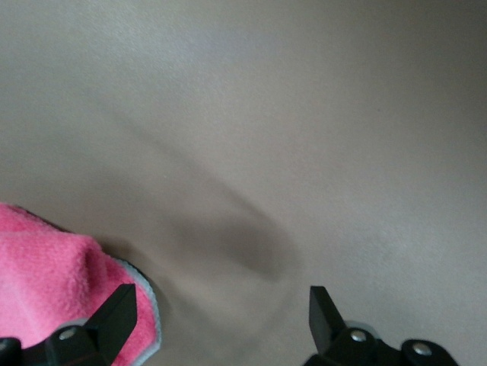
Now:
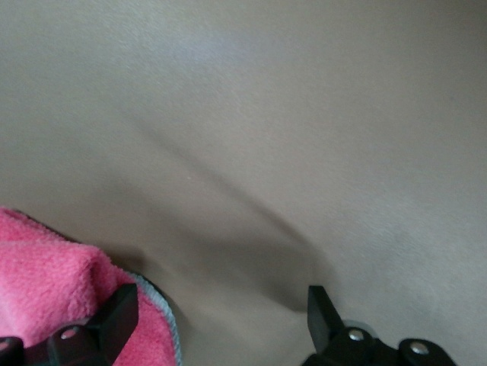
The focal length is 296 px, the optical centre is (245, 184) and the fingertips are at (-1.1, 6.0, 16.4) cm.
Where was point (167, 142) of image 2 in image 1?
[153, 139]
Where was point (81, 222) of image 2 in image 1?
[74, 215]
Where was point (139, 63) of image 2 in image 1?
[133, 63]
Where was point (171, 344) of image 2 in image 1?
[152, 317]
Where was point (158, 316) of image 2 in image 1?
[141, 294]
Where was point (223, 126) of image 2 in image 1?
[208, 124]
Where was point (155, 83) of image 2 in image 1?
[147, 82]
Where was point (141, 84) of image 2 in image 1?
[133, 83]
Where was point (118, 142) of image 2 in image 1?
[108, 141]
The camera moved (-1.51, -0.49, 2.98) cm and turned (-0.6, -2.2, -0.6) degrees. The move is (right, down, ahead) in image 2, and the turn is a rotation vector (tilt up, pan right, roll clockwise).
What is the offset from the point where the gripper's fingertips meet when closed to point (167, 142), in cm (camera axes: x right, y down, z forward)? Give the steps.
In image 1: (153, 139)
Lens distortion: small
With the camera's turn undone = (153, 139) rotated by (0.6, 2.2, 0.6) degrees = (166, 135)
Shift in y = 135 - 142 = -7 px, too small to triangulate
Depth ≈ 14.8 cm
Right of the camera = (x - centre x) × depth / focal length = (167 - 245) × 14.8 / 296 = -3.9 cm
Down from the camera = (y - centre y) × depth / focal length = (142 - 184) × 14.8 / 296 = -2.1 cm
Offset = (right, down, depth) - fingertips = (-3.9, -2.1, 14.8) - (-1.1, 6.0, 16.4) = (-2.8, -8.1, -1.6) cm
Between the fingers? no
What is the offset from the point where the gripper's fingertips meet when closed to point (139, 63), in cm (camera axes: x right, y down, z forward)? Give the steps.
In image 1: (133, 63)
Lens distortion: small
With the camera's turn undone = (133, 63) rotated by (0.6, 2.2, 0.6) degrees = (147, 60)
Shift in x = 147 - 139 = 8 px, too small to triangulate
Depth ≈ 14.4 cm
Right of the camera = (x - centre x) × depth / focal length = (139 - 245) × 14.4 / 296 = -5.2 cm
Down from the camera = (y - centre y) × depth / focal length = (63 - 184) × 14.4 / 296 = -5.9 cm
Offset = (right, down, depth) - fingertips = (-5.2, -5.9, 14.4) - (-1.1, 6.0, 16.4) = (-4.1, -11.9, -2.0) cm
Between the fingers? no
